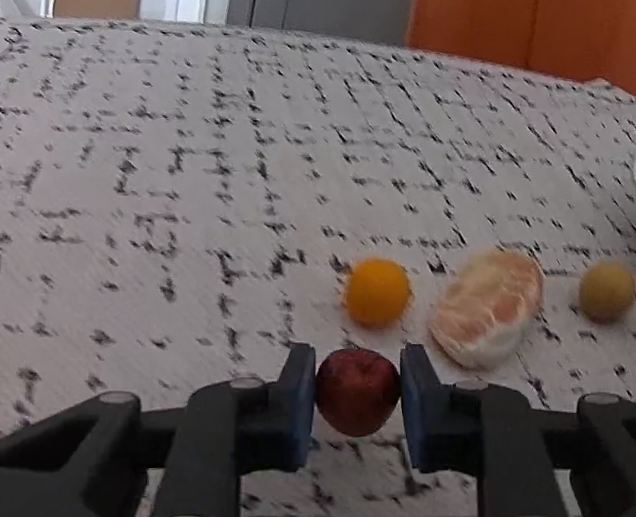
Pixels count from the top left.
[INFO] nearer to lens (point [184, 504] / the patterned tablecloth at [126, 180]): point [184, 504]
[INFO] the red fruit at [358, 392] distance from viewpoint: 13.0cm
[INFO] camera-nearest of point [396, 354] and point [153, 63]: point [396, 354]
